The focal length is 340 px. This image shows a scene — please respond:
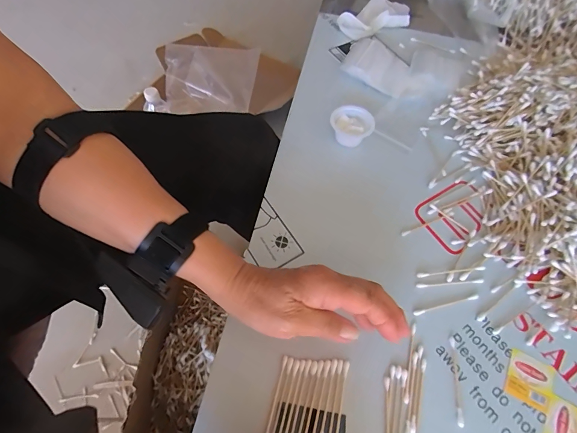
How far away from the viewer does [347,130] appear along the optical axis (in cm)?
42.4

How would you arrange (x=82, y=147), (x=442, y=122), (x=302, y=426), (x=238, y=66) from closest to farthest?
(x=82, y=147), (x=302, y=426), (x=442, y=122), (x=238, y=66)

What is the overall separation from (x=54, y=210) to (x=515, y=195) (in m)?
0.45

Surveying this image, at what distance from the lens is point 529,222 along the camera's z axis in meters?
0.37

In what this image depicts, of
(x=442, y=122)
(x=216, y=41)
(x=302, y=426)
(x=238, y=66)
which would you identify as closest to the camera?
(x=302, y=426)

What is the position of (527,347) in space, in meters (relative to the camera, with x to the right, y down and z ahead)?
(0.230, 0.126, 0.331)

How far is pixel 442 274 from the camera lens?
35.8 centimetres

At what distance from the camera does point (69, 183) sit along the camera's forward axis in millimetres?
248

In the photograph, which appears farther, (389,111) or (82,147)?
(389,111)

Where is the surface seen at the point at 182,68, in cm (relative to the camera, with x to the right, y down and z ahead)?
(-30.9, -43.2, 100.2)

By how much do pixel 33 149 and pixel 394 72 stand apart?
440mm

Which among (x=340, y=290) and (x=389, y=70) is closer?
(x=340, y=290)

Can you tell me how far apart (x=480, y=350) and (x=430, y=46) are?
45.7 cm

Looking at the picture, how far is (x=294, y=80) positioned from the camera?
118.6cm

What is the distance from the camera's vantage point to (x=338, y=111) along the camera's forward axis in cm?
43.1

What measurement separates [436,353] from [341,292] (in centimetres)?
13.9

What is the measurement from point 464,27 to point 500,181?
12.84 inches

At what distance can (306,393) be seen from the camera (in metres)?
0.30

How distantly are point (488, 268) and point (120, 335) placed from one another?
714mm

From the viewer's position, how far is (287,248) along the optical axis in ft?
1.21

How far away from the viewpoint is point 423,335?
1.080ft

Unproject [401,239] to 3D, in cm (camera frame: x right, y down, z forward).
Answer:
(12.6, 2.6, 38.2)

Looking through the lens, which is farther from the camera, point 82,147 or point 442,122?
point 442,122
